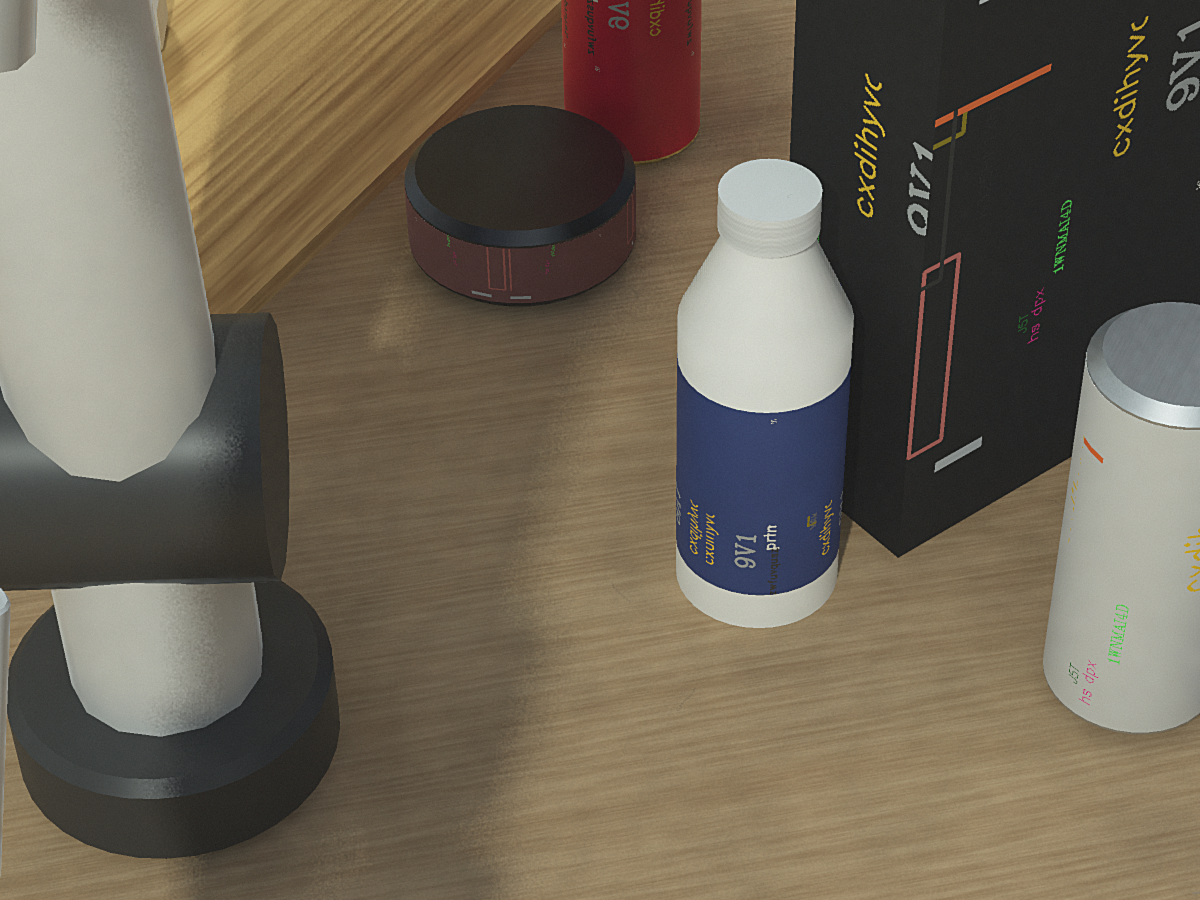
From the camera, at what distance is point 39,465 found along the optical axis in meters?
0.707

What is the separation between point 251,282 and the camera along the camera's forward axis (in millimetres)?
977

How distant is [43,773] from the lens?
0.781 meters

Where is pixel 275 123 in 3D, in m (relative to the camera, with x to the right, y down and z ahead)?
(-0.127, -0.128, 1.050)

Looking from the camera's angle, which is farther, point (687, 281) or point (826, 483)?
point (687, 281)

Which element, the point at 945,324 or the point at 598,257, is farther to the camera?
the point at 598,257

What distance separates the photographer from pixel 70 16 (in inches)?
23.09

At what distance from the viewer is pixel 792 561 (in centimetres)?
84.0

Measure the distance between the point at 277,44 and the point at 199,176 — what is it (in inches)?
3.60

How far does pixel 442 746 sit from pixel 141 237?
23.4 centimetres

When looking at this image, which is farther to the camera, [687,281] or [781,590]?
[687,281]

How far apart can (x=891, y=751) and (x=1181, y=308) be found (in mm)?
163

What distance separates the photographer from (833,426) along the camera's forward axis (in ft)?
2.665

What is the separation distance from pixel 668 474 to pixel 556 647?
0.289ft

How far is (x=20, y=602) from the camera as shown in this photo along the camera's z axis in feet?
2.857

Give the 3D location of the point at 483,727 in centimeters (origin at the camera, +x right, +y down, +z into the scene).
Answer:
(-3.6, 8.6, 82.8)

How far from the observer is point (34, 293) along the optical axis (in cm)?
65.1
